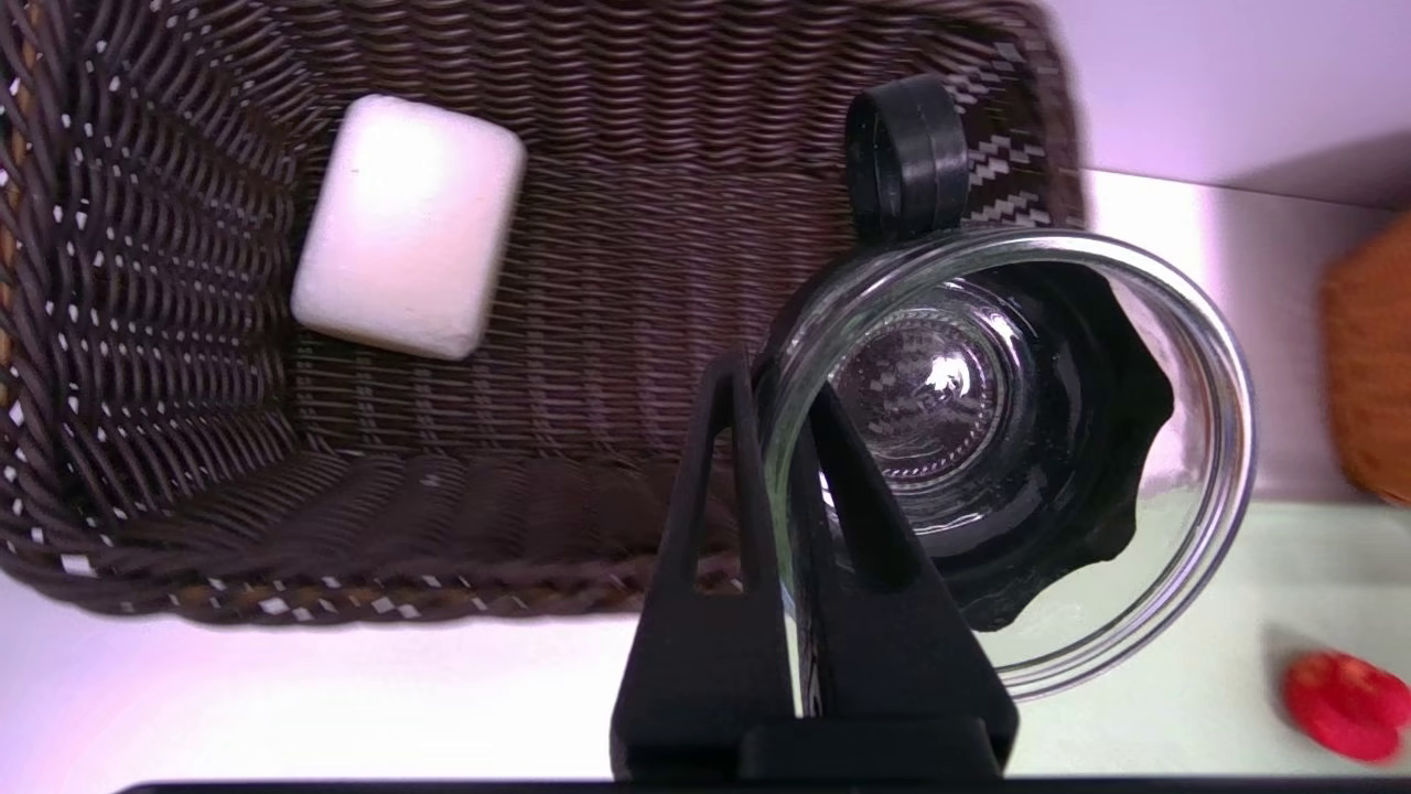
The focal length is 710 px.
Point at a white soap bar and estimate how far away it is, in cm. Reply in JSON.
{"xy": [409, 226], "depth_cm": 24.2}
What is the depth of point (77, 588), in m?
0.161
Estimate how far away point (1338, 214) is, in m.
0.396
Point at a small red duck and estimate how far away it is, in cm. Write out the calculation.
Pixel: (1344, 705)
Opposite edges: (1326, 749), (1362, 659)
Span in the image = sqrt((1362 - 1326)^2 + (749 - 659)^2) = 97 px
True span ≈ 4.5 cm
Depth = focal length * true span / span in the image = 710 * 4.5 / 97 = 32.9 cm
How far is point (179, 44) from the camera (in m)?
0.207
